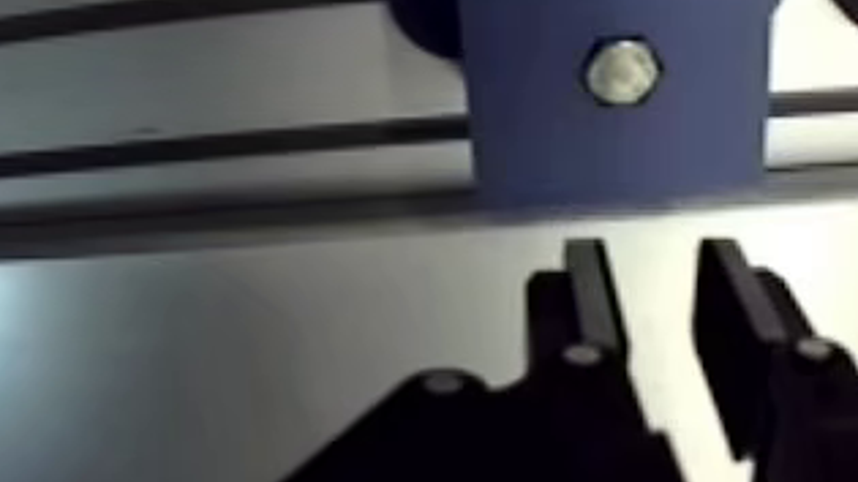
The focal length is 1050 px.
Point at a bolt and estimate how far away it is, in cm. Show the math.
Position in the image: (625, 61)
Edge pixels: (584, 72), (660, 72)
Size in the image = 660 - 584 = 76 px
Real size ≈ 1.8 cm
Distance = focal length × real size / size in the image = 1050 × 1.8 / 76 = 24.9 cm
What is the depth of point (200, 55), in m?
0.319
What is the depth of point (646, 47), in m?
0.242
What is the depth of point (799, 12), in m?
0.312
